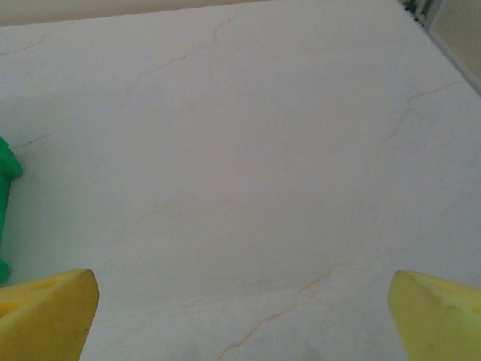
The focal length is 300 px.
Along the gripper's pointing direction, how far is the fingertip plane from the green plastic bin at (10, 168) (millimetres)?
Roughly 142 millimetres.
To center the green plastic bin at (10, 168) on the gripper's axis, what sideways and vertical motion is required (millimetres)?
185 millimetres left / 24 millimetres down.
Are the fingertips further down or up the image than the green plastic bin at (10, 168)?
Down.
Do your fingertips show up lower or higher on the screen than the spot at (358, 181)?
Lower.
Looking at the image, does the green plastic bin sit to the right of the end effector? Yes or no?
No.
